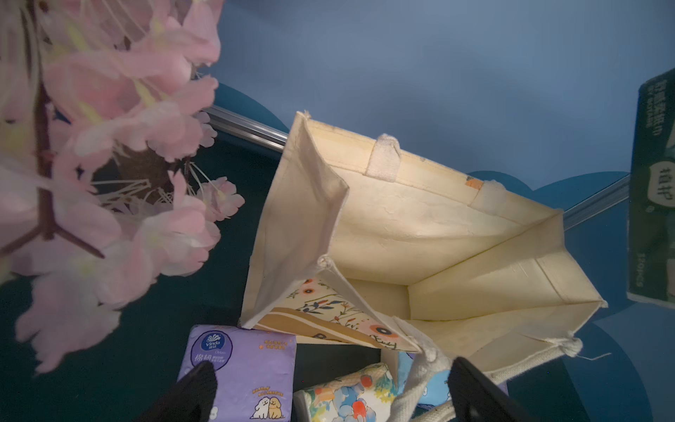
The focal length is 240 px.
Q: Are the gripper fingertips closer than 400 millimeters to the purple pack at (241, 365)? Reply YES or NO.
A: YES.
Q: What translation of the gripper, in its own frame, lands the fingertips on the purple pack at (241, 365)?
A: Left 111 millimeters; down 186 millimeters; forward 114 millimeters.
